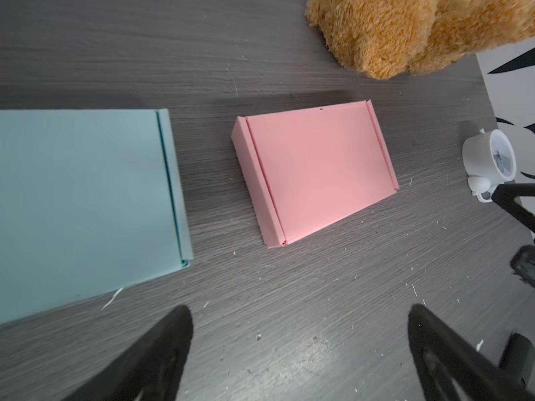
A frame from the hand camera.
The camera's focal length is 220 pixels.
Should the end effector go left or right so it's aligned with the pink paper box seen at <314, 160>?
From what I can see, right.
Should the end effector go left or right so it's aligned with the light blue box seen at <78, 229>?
From what I can see, left.
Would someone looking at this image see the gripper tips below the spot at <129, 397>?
No.
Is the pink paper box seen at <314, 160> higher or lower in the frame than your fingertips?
The pink paper box seen at <314, 160> is higher in the frame.
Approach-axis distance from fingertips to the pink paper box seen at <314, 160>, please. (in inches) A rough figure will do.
Around 5 in forward.
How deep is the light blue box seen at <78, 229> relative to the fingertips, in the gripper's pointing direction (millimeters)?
44 mm from the fingertips.
